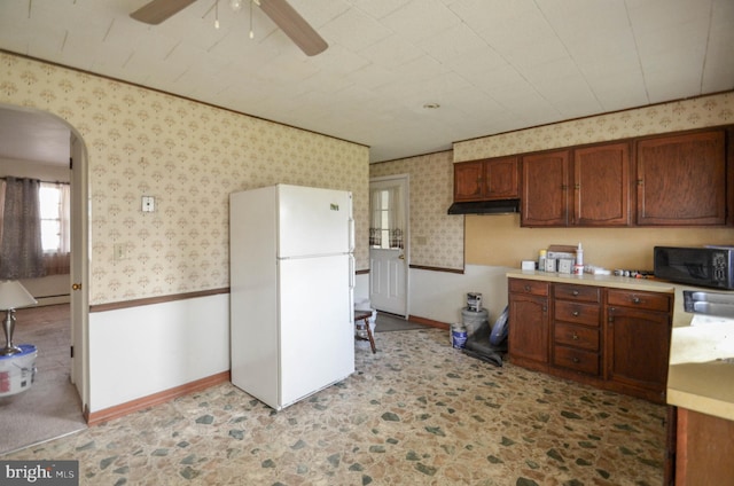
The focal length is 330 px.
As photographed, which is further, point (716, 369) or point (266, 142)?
point (266, 142)

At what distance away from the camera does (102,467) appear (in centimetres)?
194

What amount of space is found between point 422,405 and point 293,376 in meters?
1.04

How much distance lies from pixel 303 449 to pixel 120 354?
1547 mm

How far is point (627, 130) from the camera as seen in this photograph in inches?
118

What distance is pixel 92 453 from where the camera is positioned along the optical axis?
2.06 metres

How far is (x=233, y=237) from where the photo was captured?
297 centimetres

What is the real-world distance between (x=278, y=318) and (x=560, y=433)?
2104 mm

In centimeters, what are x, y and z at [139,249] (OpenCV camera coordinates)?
(-174, 5, 255)

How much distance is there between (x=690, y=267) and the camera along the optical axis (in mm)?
2543

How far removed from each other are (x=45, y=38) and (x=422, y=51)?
218cm

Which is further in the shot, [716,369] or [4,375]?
[4,375]

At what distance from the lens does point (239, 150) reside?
312 cm

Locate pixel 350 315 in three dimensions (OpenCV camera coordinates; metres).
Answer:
(-0.15, 0.67, 3.10)

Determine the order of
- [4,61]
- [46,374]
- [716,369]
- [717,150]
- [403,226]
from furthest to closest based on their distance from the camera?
[403,226] → [46,374] → [717,150] → [4,61] → [716,369]

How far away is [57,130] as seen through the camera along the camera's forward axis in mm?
3764

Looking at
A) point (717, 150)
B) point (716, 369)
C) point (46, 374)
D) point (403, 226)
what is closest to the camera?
point (716, 369)

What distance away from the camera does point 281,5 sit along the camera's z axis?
4.25 feet

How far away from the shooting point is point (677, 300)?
2141 mm

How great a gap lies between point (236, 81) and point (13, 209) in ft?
19.4

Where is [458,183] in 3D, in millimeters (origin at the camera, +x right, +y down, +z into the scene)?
(1117, -724, 4098)

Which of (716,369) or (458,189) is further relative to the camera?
(458,189)

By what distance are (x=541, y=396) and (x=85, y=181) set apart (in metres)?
3.83
